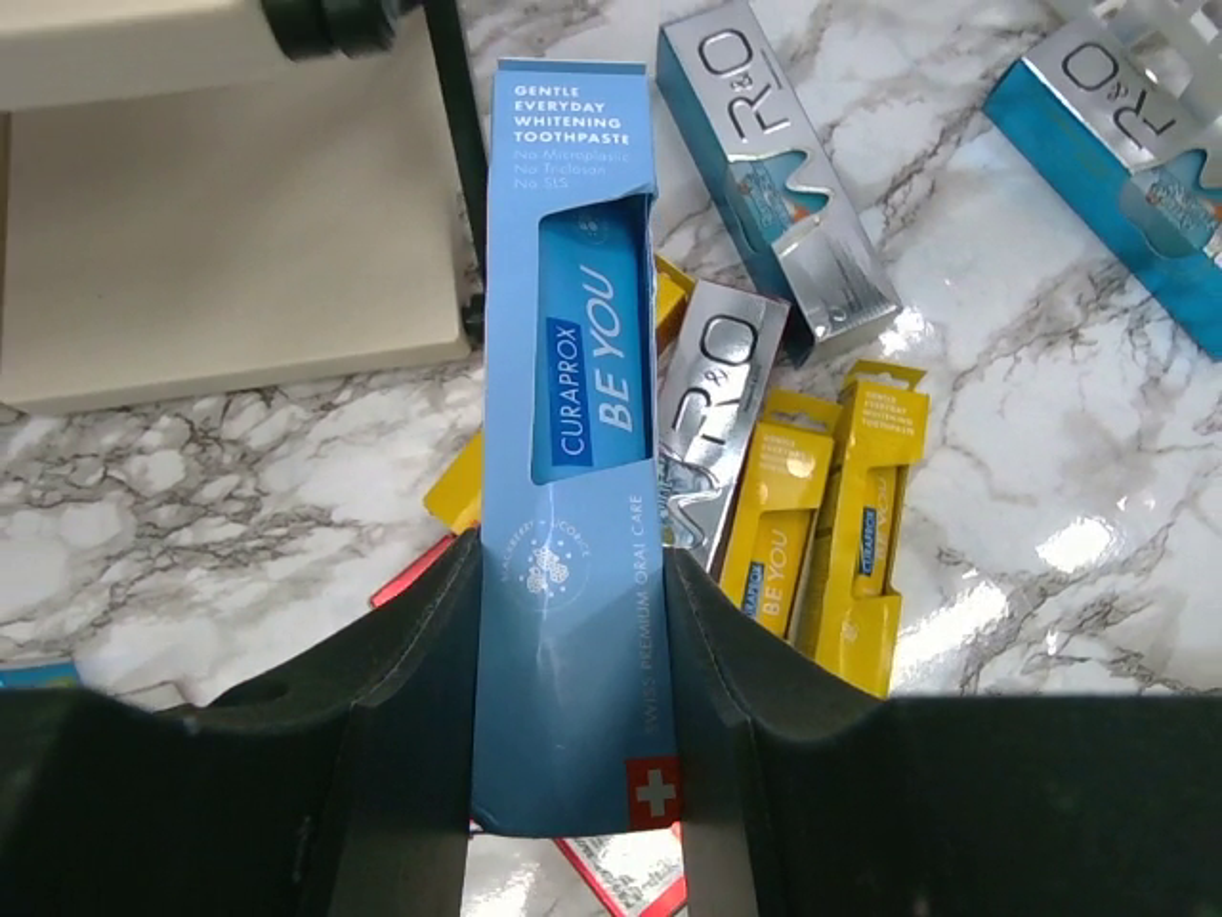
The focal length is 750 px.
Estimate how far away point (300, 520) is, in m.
0.379
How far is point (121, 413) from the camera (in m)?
0.390
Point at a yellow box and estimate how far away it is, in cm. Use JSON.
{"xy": [846, 629], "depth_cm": 33.1}
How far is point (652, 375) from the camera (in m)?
0.147
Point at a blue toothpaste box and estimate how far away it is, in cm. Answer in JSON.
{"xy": [575, 725], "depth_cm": 12.1}
